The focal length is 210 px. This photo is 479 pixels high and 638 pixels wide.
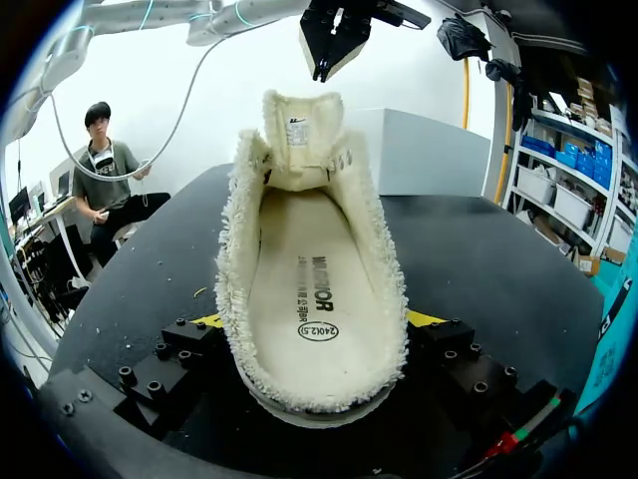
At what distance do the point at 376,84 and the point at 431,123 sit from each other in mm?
1325

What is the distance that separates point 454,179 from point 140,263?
0.500 metres

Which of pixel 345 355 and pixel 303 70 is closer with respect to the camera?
pixel 345 355

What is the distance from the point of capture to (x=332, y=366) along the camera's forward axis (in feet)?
0.227

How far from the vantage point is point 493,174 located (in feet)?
4.827

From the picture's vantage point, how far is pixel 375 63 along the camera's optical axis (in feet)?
3.641

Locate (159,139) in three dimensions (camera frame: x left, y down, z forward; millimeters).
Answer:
(1238, -751, 1129)

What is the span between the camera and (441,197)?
34.3 cm

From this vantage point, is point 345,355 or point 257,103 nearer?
point 345,355

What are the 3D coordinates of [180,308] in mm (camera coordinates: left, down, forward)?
(97, 50, 117)

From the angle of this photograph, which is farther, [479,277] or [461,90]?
[461,90]

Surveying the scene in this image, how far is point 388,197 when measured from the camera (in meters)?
0.321

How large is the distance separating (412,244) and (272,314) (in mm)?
159

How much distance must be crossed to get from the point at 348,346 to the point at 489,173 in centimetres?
225.8

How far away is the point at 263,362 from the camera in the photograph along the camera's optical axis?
0.069 metres

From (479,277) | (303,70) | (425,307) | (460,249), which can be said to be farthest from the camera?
(303,70)

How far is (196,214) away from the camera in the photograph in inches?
10.08

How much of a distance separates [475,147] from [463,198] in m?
0.112

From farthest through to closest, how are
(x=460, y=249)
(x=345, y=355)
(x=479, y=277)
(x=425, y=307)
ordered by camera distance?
(x=460, y=249), (x=479, y=277), (x=425, y=307), (x=345, y=355)

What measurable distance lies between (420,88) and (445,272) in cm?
172.7

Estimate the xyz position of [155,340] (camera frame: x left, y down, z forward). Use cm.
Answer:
(10.4, 6.5, 9.0)

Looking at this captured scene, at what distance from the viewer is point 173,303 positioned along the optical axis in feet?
0.393

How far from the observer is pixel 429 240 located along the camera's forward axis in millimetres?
206
